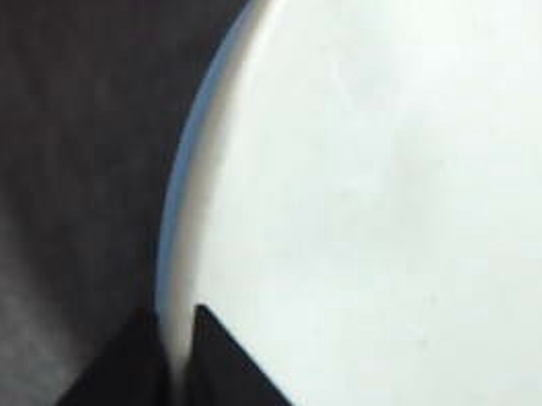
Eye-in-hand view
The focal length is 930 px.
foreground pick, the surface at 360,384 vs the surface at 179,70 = surface at 360,384
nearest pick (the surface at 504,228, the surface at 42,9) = surface at 504,228
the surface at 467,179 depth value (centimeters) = 15.4
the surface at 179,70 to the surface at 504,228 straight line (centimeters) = 8.2
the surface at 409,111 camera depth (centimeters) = 14.6
